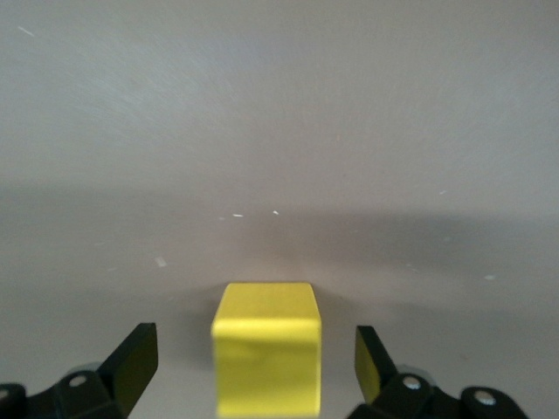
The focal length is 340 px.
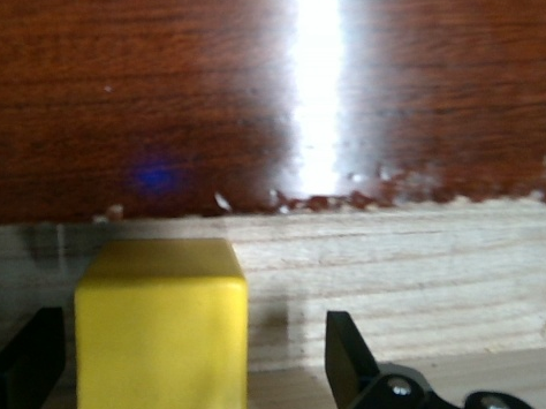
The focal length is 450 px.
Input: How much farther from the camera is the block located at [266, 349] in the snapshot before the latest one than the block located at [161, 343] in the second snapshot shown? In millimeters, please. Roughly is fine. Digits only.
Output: 20
